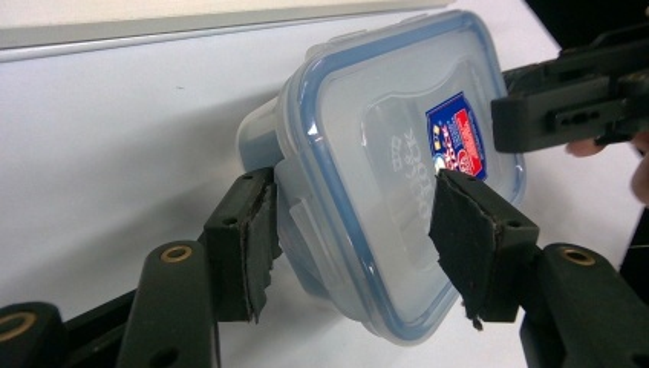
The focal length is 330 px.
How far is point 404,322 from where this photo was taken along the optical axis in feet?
0.290

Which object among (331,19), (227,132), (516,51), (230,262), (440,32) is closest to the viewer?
(230,262)

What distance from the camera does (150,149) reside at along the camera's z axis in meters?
0.131

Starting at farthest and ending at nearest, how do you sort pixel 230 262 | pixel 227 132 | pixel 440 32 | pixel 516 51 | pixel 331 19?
pixel 516 51, pixel 331 19, pixel 227 132, pixel 440 32, pixel 230 262

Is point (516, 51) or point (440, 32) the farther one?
point (516, 51)

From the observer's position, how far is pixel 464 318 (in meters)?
0.170

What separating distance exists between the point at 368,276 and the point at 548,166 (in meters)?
0.265

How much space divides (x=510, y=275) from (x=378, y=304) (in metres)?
0.032

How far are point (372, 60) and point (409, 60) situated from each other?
0.056 feet

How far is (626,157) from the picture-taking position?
1.210ft

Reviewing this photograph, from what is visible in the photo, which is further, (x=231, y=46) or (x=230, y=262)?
(x=231, y=46)

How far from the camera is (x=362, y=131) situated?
0.087 m

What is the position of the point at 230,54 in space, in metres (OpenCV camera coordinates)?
(-0.048, -0.065, 0.167)

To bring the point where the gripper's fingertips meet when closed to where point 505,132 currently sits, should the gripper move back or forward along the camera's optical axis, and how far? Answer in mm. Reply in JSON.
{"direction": "forward", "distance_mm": 21}

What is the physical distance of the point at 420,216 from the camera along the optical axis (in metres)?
0.097

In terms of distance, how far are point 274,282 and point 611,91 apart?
0.152 metres

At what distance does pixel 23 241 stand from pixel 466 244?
12.8cm

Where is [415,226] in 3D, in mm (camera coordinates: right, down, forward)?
(26, 12, 95)

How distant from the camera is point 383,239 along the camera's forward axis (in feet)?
0.284

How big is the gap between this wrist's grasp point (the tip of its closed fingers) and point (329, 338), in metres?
0.059

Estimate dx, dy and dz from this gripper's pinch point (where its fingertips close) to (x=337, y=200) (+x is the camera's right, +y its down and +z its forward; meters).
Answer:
(-0.007, -0.004, -0.034)

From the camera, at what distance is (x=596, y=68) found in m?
0.164

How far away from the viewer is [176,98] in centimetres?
14.4

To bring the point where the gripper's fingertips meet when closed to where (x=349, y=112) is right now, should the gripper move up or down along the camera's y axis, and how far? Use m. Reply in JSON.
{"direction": "up", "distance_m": 0.026}

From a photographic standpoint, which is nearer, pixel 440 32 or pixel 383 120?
pixel 383 120

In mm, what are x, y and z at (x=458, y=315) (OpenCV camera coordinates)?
(68, 67, 169)

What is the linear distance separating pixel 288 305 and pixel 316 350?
0.066ft
